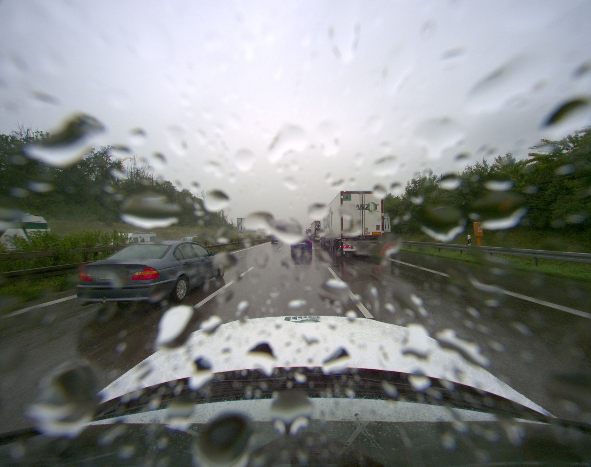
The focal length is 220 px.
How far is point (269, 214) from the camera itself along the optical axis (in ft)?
104

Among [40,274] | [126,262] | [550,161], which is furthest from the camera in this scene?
[550,161]

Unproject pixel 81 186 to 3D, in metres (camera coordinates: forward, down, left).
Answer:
(71.93, -14.57, 70.88)

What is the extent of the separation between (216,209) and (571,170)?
103 ft

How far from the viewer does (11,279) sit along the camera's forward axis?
547 centimetres

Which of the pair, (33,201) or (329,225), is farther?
(33,201)

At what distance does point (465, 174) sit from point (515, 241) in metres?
6.28

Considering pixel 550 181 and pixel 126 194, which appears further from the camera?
pixel 126 194

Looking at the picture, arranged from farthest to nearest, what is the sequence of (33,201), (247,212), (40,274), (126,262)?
(33,201), (247,212), (40,274), (126,262)

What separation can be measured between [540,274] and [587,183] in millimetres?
5115

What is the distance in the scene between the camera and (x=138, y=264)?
4031 mm

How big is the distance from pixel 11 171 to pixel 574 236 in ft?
276

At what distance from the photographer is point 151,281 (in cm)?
405

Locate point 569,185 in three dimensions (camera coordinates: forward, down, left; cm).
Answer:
(967, -201, -1182)

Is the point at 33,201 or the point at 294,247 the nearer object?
the point at 294,247

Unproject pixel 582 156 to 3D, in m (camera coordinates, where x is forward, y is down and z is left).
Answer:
(10.57, -3.58, -13.51)

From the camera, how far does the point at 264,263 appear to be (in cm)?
3146

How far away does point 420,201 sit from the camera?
80.1 ft

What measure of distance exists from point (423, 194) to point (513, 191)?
10282mm

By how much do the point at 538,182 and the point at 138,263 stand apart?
60.4 feet

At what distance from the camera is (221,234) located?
26.2 meters

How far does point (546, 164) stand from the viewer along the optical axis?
12135 millimetres

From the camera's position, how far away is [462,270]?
1270 centimetres
